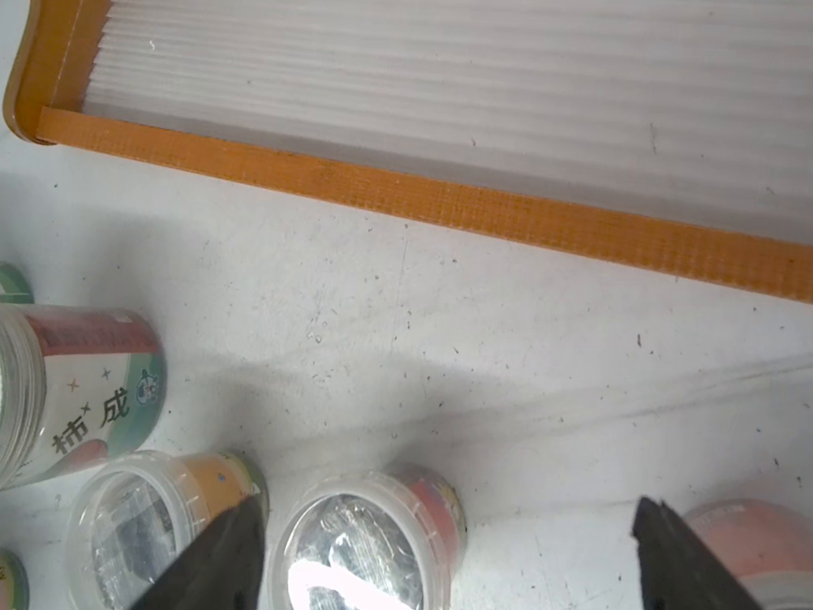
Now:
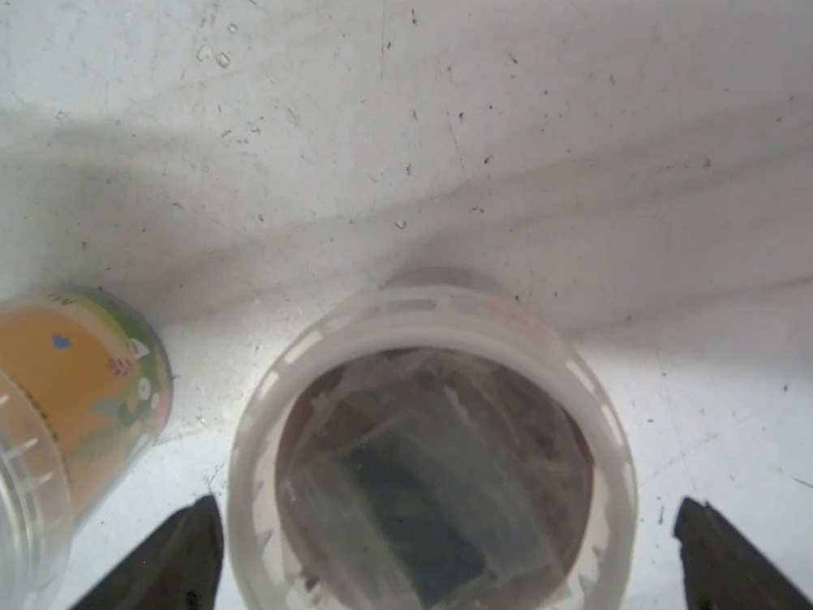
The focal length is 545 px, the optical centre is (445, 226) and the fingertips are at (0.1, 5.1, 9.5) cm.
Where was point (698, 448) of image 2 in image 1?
out of view
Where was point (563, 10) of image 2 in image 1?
[482, 327]
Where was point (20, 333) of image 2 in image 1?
[206, 469]
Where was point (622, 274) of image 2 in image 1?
[514, 483]
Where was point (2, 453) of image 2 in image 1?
[192, 521]
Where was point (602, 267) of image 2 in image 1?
[502, 476]
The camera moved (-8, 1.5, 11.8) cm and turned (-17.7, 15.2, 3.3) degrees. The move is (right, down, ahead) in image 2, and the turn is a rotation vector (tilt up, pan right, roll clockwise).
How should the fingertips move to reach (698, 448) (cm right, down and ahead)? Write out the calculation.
Match in image 1: out of view, so can't triangulate
Estimated depth ~ 15.1 cm
Right of the camera ~ 7.0 cm
Down from the camera ~ 5.7 cm
From the fingertips = (right, down, depth) - fingertips = (7.0, 5.7, 15.1) - (0.1, 5.1, 9.5) = (6.9, 0.6, 5.6) cm
Between the fingers? no
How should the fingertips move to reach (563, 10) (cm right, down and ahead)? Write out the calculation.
Match in image 1: (482, 327)
Lens distortion: small
With the camera's turn undone = (482, 327) rotated by (17.7, -15.2, -3.3) degrees = (336, 158)
Parallax in x = 336 - 563 = -227 px
Pixels from centre = 336 - 445 = -109 px
Depth = (focal length * move right - pixels from centre * move ahead) / parallax = (545 * (-8) - (-109) * 11.8) / (-227) = (-4360 - (-1286.2)) / (-227) = -3073.8 / (-227) = 13.5 cm
Right of the camera ~ 2.9 cm
Down from the camera ~ -5.0 cm
From the fingertips = (right, down, depth) - fingertips = (2.9, -5.0, 13.5) - (0.1, 5.1, 9.5) = (2.8, -10.1, 4.0) cm
Between the fingers? no
